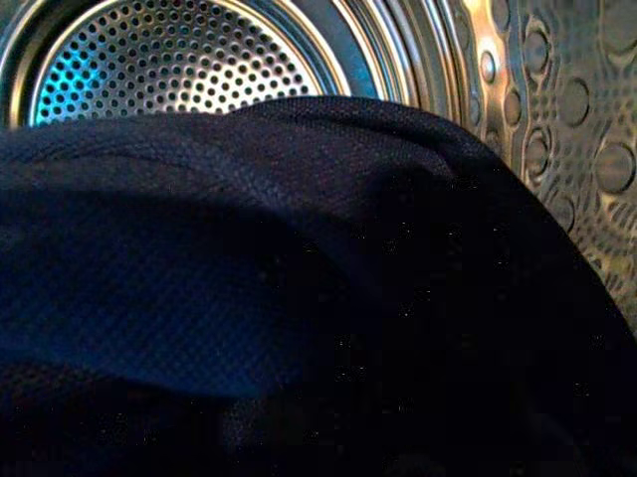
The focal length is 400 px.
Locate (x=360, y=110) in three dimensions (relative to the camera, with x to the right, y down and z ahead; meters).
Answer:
(0.008, -0.023, 0.076)

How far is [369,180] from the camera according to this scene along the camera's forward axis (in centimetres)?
6.3

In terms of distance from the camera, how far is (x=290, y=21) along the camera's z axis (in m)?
0.42

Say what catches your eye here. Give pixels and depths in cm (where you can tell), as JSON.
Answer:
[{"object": "dark blue garment", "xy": [248, 298]}, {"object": "perforated steel wall", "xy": [168, 60], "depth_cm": 42.5}]

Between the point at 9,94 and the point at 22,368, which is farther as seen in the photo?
the point at 9,94

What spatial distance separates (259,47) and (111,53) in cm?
15.4

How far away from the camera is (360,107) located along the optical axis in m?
0.08

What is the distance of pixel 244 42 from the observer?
429 mm

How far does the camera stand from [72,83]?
427 mm

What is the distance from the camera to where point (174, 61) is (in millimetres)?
427

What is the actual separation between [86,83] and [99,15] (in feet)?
0.23

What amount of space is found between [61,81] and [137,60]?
0.285 ft

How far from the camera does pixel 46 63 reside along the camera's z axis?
1.395ft

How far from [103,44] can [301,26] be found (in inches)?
8.17

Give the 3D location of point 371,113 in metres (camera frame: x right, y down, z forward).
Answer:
(0.010, -0.023, 0.076)

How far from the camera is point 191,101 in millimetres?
442

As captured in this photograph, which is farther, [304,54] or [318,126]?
[304,54]
